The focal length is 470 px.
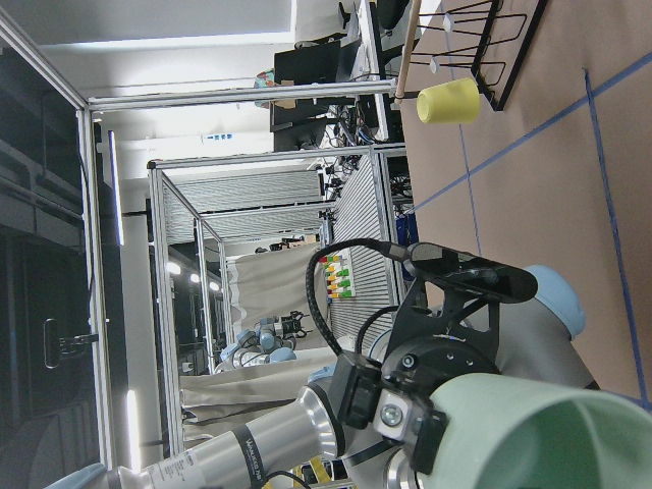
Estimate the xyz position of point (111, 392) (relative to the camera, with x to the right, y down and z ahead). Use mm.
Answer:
(-597, 415, 1303)

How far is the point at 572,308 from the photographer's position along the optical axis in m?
0.389

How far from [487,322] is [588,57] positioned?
0.461 meters

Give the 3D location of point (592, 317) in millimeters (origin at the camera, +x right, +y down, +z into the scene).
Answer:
(377, 106, 670)

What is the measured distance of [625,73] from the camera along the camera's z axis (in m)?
0.557

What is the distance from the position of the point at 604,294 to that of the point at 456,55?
1.923 ft

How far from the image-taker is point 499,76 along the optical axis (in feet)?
2.756

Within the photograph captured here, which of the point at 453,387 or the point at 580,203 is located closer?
the point at 453,387

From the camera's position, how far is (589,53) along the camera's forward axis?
24.12 inches

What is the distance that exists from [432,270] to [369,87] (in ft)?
3.857

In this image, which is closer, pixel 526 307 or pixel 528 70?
pixel 526 307

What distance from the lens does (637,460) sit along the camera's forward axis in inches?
8.69

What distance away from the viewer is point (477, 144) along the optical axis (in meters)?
0.960

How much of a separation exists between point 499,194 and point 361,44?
1.594 metres

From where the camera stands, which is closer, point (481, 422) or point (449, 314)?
point (481, 422)

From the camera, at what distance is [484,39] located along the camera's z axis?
0.868 meters

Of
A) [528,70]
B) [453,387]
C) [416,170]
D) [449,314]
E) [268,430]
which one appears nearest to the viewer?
[453,387]

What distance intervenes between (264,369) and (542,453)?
176.1 centimetres

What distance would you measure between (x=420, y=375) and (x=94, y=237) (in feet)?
4.024

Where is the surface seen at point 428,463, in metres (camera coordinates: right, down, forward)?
(0.051, 0.111, 0.237)

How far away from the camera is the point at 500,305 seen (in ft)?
1.278

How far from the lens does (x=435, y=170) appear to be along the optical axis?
1.213m

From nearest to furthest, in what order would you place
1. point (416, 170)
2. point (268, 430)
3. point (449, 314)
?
1. point (449, 314)
2. point (268, 430)
3. point (416, 170)
